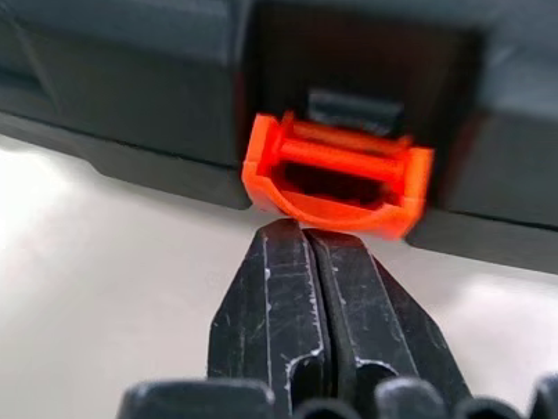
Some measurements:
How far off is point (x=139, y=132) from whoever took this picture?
9.0 cm.
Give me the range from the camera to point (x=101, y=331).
11.0 cm.
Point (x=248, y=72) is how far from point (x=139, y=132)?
2.6 cm.
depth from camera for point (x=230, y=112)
7.7 cm.
